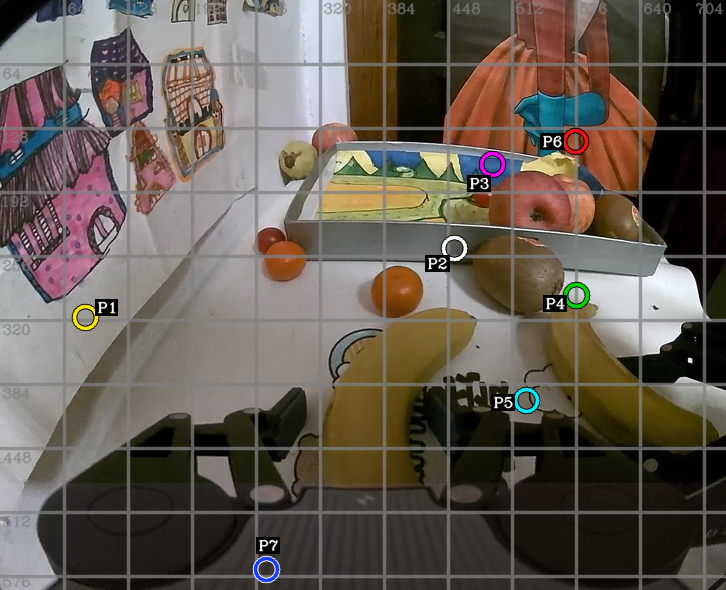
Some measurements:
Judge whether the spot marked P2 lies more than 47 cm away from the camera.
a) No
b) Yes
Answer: a
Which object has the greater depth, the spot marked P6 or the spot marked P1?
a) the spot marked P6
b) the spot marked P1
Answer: a
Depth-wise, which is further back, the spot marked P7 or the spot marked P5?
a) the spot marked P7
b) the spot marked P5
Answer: b
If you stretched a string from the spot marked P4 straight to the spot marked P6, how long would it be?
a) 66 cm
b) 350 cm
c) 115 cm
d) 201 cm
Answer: a
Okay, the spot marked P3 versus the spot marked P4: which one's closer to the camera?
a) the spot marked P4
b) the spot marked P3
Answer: a
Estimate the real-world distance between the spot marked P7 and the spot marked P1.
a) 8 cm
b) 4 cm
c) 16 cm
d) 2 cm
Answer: c
